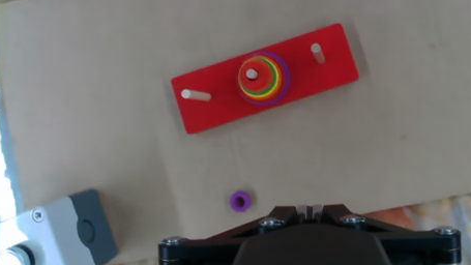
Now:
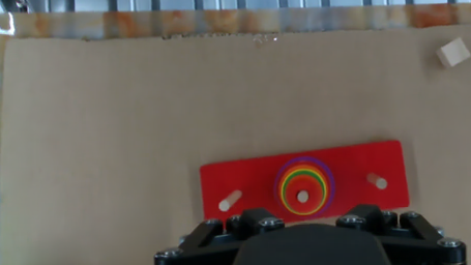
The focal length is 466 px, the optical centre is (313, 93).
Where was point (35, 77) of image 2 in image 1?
[21, 32]
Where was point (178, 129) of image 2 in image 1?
[148, 53]
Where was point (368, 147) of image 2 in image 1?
[313, 34]
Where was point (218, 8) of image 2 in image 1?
out of view
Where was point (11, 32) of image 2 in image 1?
out of view
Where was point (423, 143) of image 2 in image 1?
[365, 23]
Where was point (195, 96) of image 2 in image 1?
[157, 22]
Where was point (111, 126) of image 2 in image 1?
[91, 62]
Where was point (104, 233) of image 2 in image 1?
[102, 153]
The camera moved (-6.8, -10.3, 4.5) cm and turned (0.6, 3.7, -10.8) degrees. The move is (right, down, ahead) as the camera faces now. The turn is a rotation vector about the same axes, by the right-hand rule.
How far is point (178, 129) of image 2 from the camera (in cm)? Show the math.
Same point in image 1: (148, 53)
Lens distortion: small
Without the rotation = (148, 53) rotated by (-0.6, -3.7, 10.8) degrees = (124, 23)
Shift in y = 23 - 129 = -106 px
Pixels from centre = 23 - 93 = -70 px
Depth = (focal length × move down - pixels from centre × move ahead) / shift = (466 × (-10.3) - (-70) × 4.5) / (-106) = (-4799.8 - (-315)) / (-106) = -4484.8 / (-106) = 42.3 cm
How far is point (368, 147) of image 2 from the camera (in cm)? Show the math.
Same point in image 1: (313, 34)
Lens distortion: small
Without the rotation = (313, 34) rotated by (-0.6, -3.7, 10.8) degrees = (294, 37)
Shift in y = 37 - 147 = -110 px
Pixels from centre = 37 - 93 = -56 px
Depth = (focal length × move down - pixels from centre × move ahead) / shift = (466 × (-10.3) - (-56) × 4.5) / (-110) = (-4799.8 - (-252)) / (-110) = -4547.8 / (-110) = 41.3 cm
